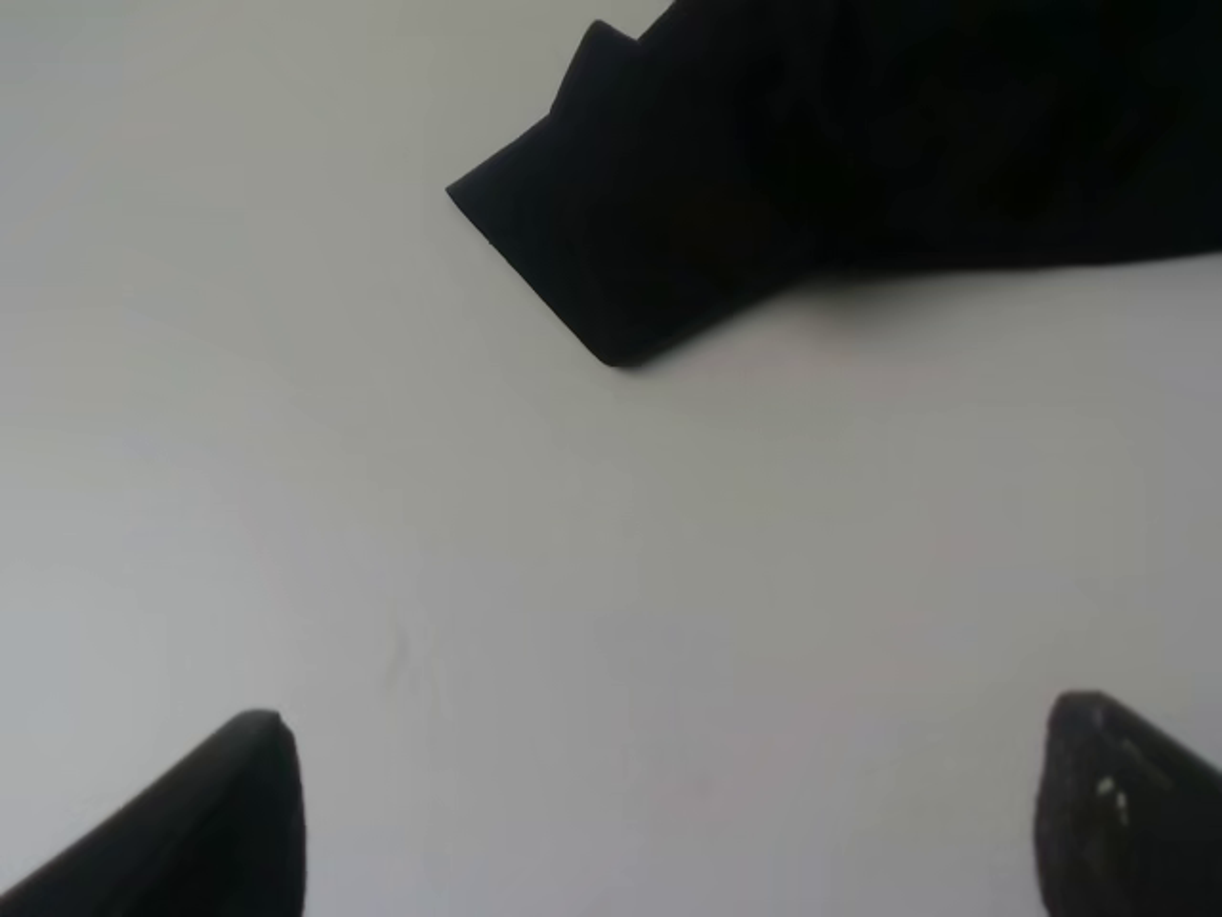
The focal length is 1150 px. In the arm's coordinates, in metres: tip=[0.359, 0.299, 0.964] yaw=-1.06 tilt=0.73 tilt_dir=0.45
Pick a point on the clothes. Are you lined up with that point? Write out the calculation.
Clothes: at (631, 230)
Where the gripper would land if it went straight down: (594, 824)
Offset right in the image ≈ 0.014 m
Offset up in the image ≈ 0.202 m
Image right, in the arm's axes = (cos(yaw), sin(yaw)) = (cos(-1.06), sin(-1.06)) = (0.489, -0.872)
Image up, in the arm's axes = (-sin(yaw), cos(yaw)) = (0.872, 0.489)
Move = offset right · image right + offset up · image up = 0.014 · (0.489, -0.872) + 0.202 · (0.872, 0.489) = (0.183, 0.087) m
New position = tip + move = (0.359, 0.299) + (0.183, 0.087) = (0.542, 0.386) m
Length of the move = √(0.183² + 0.087²) = 0.203 m
Lined up (within 0.02 m)? 0.203 ≥ 0.02, so no
